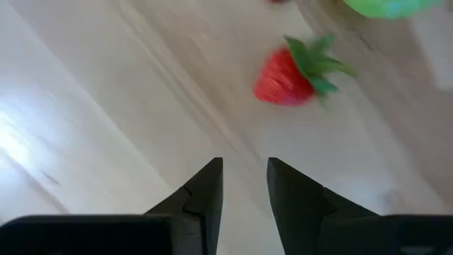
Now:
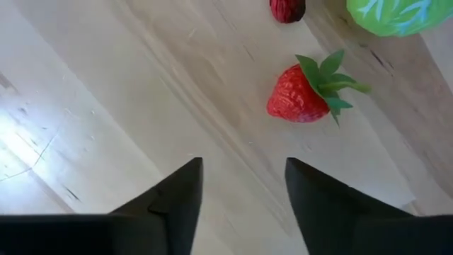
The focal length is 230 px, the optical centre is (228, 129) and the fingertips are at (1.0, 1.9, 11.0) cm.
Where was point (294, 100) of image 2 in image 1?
[282, 83]
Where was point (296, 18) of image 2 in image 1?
out of view
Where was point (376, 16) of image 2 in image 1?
out of view
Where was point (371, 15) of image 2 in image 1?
out of view
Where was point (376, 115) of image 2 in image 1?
[362, 100]
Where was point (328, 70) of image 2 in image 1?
[317, 53]
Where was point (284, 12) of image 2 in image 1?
out of view
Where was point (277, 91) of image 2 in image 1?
[264, 73]
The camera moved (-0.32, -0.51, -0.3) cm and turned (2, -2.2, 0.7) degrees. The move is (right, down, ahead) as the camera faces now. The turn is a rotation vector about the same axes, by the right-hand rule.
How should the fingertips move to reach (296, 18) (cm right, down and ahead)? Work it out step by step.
Match in image 1: out of view, so can't triangulate
Estimated depth ~ 11.8 cm
Right of the camera = (x - centre x) * depth / focal length = (296 - 228) * 11.8 / 230 = 3.5 cm
Down from the camera = (y - centre y) * depth / focal length = (18 - 129) * 11.8 / 230 = -5.7 cm
Offset = (right, down, depth) - fingertips = (3.5, -5.7, 11.8) - (1.0, 1.9, 11.0) = (2.5, -7.6, 0.8) cm
If I closed now, would that point be between the fingertips? no
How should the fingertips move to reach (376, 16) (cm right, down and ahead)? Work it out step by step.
Match in image 1: out of view, so can't triangulate
Estimated depth ~ 9.7 cm
Right of the camera = (x - centre x) * depth / focal length = (376 - 228) * 9.7 / 230 = 6.2 cm
Down from the camera = (y - centre y) * depth / focal length = (16 - 129) * 9.7 / 230 = -4.8 cm
Offset = (right, down, depth) - fingertips = (6.2, -4.8, 9.7) - (1.0, 1.9, 11.0) = (5.2, -6.7, -1.3) cm
If I closed now, would that point be between the fingertips? no
